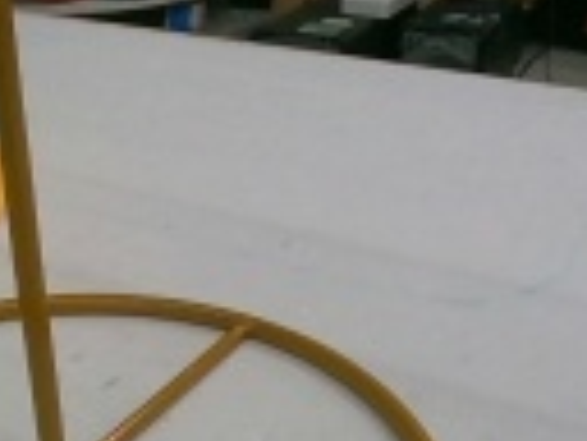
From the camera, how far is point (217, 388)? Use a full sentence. The image puts point (217, 388) at a depth of 23.3 centimeters.
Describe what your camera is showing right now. A gold-coloured frame with a curved rim and straight bars stands against a pale, lightly marked surface, with blurry dark items beyond its far edge.
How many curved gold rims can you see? Just one
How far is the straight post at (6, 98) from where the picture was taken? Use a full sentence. The range from the camera to the straight post at (6, 98) is 15.9 centimeters.
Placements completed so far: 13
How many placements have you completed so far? 13 placements
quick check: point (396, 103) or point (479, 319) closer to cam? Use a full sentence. Comparing point (396, 103) with point (479, 319), the nearer to the camera is point (479, 319).
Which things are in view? A gold-coloured frame, a whitish flat surface, and some blurry dark objects in the background.
